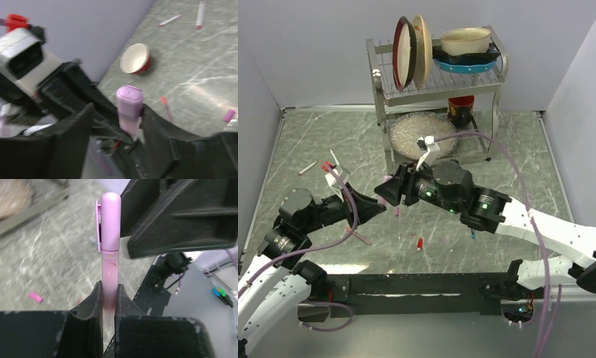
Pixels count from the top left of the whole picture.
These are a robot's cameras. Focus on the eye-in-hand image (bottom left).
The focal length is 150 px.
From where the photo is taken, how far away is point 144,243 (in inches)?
3.30

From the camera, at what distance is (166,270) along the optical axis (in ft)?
1.791

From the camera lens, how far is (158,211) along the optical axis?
8.2 centimetres

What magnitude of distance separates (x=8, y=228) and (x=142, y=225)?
1.296 feet

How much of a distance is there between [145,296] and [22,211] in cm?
43.8

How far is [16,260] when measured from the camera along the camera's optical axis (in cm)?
36.9

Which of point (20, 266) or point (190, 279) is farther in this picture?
point (190, 279)

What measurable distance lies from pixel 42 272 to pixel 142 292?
0.321m

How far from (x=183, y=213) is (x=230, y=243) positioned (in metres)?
0.043

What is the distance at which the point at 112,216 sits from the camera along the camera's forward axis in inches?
3.92

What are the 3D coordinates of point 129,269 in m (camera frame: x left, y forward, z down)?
(-0.043, 0.541, 0.001)

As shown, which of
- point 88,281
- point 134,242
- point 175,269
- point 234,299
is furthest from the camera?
point 234,299

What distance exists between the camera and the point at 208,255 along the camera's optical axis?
2.486ft

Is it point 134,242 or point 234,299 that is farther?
point 234,299

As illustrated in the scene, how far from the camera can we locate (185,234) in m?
0.094

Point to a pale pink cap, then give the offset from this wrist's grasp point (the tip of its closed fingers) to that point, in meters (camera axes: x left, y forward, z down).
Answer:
(110, 220), offset (0.000, -0.049, -0.052)

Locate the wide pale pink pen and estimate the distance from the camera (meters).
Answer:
(110,270), 0.118 meters

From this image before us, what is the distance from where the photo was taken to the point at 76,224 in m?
0.527

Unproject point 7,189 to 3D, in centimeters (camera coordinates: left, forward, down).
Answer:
(31.2, 40.7, -22.4)
